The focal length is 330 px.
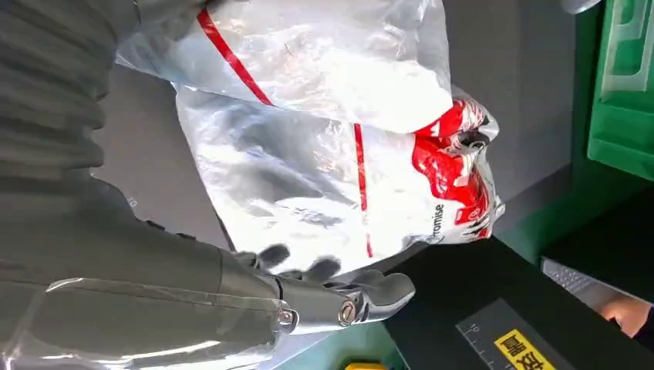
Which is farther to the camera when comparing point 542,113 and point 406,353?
point 542,113

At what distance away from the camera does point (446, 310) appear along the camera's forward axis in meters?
0.32

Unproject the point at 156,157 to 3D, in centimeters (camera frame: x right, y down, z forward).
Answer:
(-12.9, -2.2, 25.0)

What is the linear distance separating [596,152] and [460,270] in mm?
266

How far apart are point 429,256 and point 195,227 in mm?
246

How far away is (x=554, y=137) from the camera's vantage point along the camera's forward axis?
43.1 cm

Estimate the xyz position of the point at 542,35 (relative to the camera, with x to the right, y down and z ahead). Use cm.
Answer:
(22.5, -16.0, 34.6)

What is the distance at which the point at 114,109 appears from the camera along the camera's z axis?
0.740 feet

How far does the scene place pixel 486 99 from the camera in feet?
1.16

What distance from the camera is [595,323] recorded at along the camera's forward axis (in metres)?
0.27

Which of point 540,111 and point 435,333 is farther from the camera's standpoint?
point 540,111

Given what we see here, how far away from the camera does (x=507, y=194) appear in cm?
45.3

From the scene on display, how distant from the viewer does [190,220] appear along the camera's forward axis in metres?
0.28

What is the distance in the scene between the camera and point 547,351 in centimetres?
26.5

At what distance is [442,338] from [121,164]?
302 millimetres

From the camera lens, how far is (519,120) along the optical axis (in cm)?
38.8

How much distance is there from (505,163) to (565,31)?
0.15m

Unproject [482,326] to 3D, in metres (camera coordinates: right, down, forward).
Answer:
(0.138, 0.124, 0.296)

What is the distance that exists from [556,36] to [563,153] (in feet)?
0.56

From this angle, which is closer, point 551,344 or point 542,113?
point 551,344

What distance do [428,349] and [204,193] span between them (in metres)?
0.24
